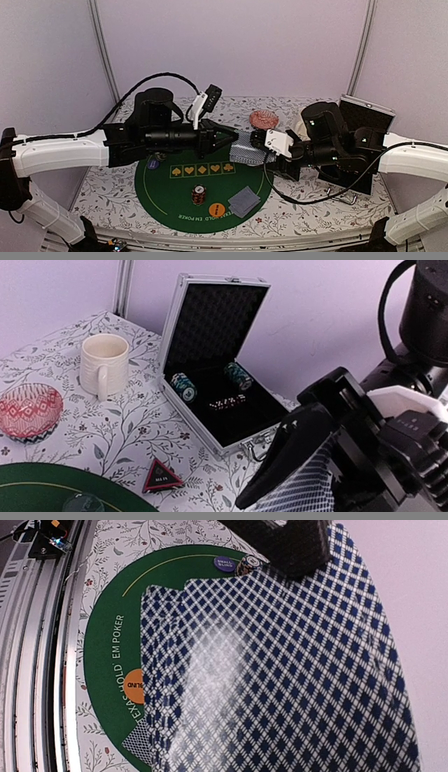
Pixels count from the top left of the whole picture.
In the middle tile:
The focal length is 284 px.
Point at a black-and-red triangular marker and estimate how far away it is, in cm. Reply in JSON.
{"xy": [161, 477], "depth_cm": 40.5}
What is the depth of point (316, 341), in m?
0.652
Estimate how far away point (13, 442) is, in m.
0.352
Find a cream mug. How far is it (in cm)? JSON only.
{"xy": [104, 364], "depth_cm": 44.9}
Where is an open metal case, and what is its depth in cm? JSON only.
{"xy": [218, 361], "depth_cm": 63.8}
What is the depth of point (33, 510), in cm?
29.4
